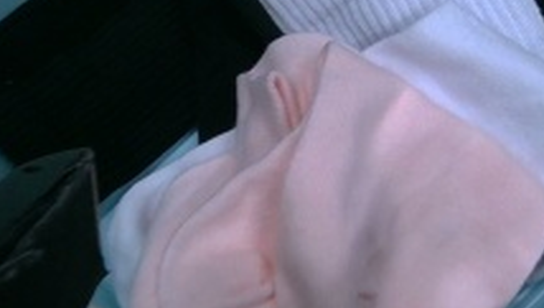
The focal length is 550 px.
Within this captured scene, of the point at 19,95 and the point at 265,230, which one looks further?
the point at 19,95

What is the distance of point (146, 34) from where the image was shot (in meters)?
0.190

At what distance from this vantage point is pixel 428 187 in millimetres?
152

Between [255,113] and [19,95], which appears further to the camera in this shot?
[19,95]

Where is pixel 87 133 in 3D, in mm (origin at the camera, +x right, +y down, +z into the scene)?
(-62, -7, 187)

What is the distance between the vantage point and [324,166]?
0.149 metres

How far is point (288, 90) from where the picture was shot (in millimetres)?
154

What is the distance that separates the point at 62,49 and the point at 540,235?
0.537ft

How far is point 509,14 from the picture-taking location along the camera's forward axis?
0.160 m

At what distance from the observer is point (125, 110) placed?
18.8 centimetres

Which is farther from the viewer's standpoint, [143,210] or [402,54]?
[143,210]

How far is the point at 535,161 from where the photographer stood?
0.155 meters

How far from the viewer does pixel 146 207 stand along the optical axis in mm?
176

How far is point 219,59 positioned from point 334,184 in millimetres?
61

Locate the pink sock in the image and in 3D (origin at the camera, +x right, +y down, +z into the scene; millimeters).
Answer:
(346, 250), at (19, 24, 140)

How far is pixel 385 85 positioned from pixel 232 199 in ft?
0.177

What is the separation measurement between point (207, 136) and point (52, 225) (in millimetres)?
106

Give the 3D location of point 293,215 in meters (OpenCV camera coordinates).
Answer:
(0.006, 0.016, 0.146)
